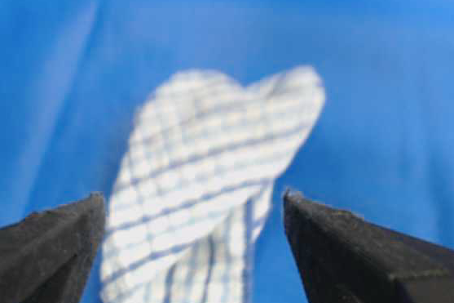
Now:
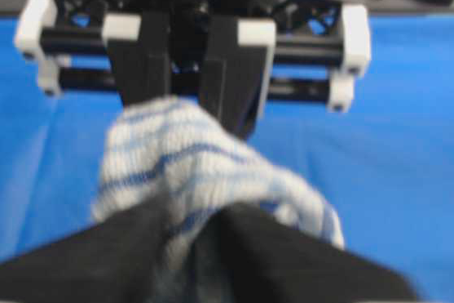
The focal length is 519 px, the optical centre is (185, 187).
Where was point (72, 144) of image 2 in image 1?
[130, 18]
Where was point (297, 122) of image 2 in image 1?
[412, 19]
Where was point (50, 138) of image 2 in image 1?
[104, 9]
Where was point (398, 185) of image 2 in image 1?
out of view
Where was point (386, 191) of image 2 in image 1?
out of view
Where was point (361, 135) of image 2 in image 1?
out of view
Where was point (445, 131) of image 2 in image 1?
out of view
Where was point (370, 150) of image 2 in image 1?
out of view
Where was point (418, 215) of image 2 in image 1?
out of view
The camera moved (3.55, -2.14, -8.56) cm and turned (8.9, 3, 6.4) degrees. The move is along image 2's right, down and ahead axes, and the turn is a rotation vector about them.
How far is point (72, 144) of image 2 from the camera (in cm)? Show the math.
Same point in image 1: (130, 18)
Lens distortion: small
Corrected for the turn = (130, 18) rotated by (-8.9, -3, -6.4) degrees = (91, 111)
Disparity in y = 111 - 144 = -33 px
Pixels from centre = 111 - 187 = -76 px
Depth = (focal length × move down - pixels from centre × move ahead) / disparity = (519 × (-2.14) - (-76) × (-8.56)) / (-33) = (-1110.66 - 650.56) / (-33) = -1761.22 / (-33) = 53.4 cm
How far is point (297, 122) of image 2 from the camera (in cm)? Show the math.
Same point in image 1: (412, 19)
Lens distortion: small
Corrected for the turn = (412, 19) rotated by (-8.9, -3, -6.4) degrees = (358, 86)
Disparity in x = 358 - 297 = 61 px
Pixels from centre = 358 - 185 = 173 px
Depth = (focal length × move right - pixels from centre × move ahead) / disparity = (519 × 3.55 - 173 × (-8.56)) / 61 = (1842.45 - (-1480.88)) / 61 = 3323.33 / 61 = 54.5 cm
